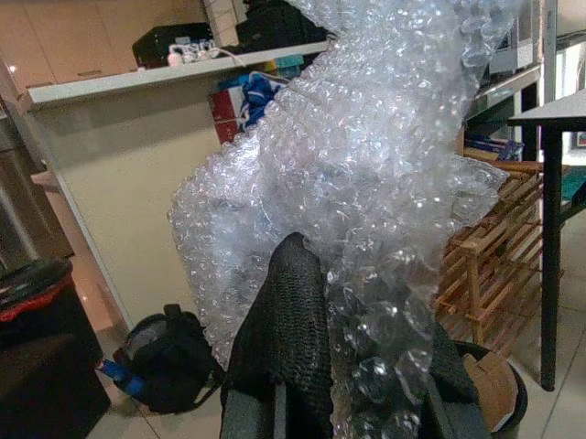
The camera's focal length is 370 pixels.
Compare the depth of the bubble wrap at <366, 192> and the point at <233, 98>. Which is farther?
the point at <233, 98>
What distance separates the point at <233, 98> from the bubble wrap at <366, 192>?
approximately 1217 mm
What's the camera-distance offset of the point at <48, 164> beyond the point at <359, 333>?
approximately 953 mm
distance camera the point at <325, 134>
approximately 95 mm
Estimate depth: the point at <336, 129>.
approximately 94 mm
